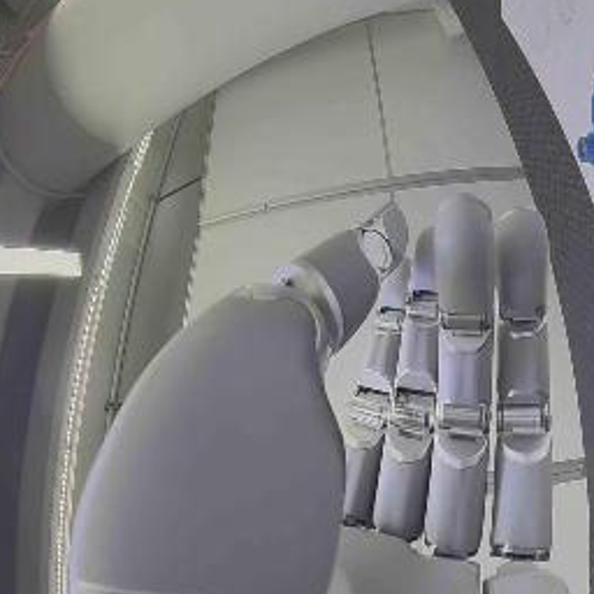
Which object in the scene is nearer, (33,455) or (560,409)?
(560,409)

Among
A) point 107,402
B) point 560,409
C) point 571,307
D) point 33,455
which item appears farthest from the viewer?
point 107,402

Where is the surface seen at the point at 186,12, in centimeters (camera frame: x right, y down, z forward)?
(-46.6, -96.7, 112.0)

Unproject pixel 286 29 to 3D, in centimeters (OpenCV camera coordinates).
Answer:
(-5.7, -97.7, 127.3)

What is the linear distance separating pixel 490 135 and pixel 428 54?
1.506 feet

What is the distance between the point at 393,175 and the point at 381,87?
1.308ft

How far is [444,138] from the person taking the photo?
1.065 meters

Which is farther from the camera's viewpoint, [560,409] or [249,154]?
[249,154]

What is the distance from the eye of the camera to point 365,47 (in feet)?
4.439

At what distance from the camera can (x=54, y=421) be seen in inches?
43.44

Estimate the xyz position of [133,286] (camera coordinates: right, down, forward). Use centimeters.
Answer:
(-96.5, -6.7, 174.4)

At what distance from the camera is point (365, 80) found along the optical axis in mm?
1283

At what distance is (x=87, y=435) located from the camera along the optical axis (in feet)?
4.202

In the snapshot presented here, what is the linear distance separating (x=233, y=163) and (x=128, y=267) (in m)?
0.856

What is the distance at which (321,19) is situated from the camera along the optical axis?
125.4 centimetres

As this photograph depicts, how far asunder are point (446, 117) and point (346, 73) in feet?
1.642

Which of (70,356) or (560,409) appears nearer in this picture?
(560,409)

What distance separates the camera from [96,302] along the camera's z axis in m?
1.473

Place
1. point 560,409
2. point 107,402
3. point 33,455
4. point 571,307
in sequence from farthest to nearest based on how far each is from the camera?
point 107,402, point 33,455, point 560,409, point 571,307

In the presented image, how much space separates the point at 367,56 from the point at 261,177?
2.257ft

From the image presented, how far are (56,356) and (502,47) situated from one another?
5.675ft

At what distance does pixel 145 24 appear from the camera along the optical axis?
1.108 metres

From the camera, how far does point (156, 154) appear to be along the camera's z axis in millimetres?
2085
